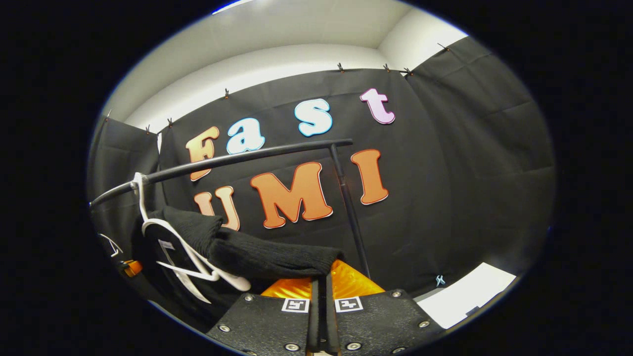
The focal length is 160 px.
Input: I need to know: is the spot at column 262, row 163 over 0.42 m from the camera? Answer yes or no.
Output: Yes.
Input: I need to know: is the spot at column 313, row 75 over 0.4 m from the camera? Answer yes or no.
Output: Yes.
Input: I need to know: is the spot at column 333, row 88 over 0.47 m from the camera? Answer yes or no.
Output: Yes.
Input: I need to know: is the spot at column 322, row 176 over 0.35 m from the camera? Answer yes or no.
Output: Yes.
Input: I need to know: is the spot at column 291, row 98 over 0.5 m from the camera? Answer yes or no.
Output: Yes.
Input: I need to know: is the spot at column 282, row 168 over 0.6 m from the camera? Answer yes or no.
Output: Yes.
